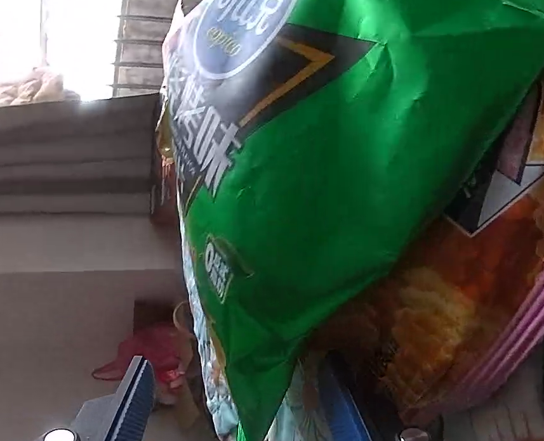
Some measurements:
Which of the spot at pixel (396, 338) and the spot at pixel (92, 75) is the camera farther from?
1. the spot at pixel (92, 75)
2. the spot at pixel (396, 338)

1

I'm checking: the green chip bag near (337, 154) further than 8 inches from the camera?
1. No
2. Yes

1

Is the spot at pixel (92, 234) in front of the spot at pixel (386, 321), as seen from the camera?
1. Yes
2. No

2

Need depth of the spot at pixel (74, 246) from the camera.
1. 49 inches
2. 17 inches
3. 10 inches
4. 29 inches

1

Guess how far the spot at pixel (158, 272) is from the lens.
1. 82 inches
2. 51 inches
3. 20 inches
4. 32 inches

2

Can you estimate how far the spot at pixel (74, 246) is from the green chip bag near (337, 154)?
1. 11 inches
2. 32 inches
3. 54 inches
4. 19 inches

3

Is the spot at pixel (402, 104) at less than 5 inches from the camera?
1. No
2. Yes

2

